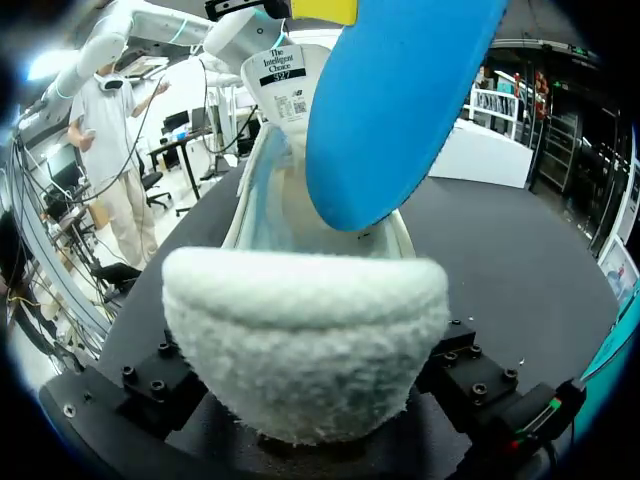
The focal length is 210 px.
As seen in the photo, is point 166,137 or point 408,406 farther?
point 166,137

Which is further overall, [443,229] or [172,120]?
[172,120]

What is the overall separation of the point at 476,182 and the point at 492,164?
0.189 feet

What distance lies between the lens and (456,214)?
0.23m

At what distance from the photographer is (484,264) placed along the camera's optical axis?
16.2 cm

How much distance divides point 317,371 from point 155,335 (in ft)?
0.54

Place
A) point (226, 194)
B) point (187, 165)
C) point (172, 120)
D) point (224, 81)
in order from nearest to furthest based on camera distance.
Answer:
point (226, 194), point (224, 81), point (187, 165), point (172, 120)

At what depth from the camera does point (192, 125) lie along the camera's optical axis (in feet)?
5.36

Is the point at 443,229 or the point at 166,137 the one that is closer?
the point at 443,229

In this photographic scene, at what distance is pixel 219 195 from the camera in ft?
1.03

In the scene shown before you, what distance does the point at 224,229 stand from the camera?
232 millimetres

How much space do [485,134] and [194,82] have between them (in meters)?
4.91

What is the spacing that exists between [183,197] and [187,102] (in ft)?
8.85

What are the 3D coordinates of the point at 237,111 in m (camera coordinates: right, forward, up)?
(-1.720, 3.528, 2.535)

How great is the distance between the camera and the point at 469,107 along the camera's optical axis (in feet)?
8.66

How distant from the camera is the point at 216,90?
1.36 m

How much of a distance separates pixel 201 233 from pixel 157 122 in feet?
16.76

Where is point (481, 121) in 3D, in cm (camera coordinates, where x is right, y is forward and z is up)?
(300.0, 269.0, 215.4)

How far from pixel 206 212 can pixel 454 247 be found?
0.32m

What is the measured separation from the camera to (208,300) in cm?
3.8

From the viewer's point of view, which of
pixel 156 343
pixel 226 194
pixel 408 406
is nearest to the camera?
pixel 408 406

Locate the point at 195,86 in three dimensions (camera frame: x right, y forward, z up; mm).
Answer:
(-2590, 2936, 3062)

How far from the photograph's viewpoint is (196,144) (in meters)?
1.99
